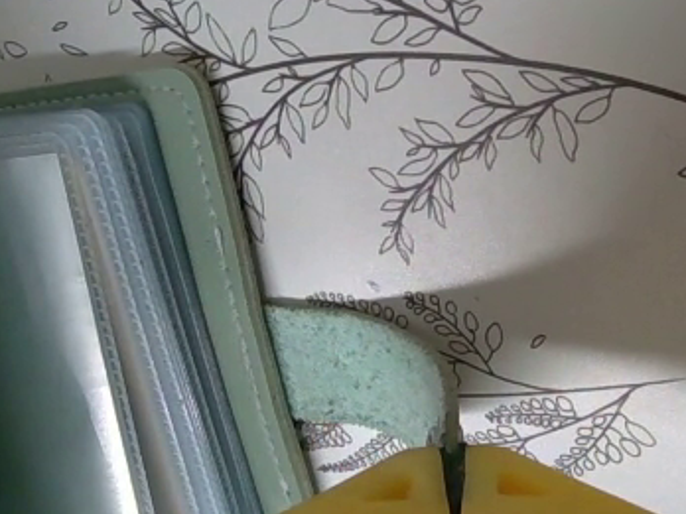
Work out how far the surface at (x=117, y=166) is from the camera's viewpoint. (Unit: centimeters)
12.0 cm.
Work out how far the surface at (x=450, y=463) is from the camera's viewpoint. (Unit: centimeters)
8.6 cm.
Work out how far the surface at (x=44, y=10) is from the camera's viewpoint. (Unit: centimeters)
13.4 cm.
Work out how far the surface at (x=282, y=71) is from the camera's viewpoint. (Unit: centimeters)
11.5 cm.
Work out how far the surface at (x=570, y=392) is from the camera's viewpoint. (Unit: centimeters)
11.3 cm.
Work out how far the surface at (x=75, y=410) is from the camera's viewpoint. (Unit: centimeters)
13.9 cm.
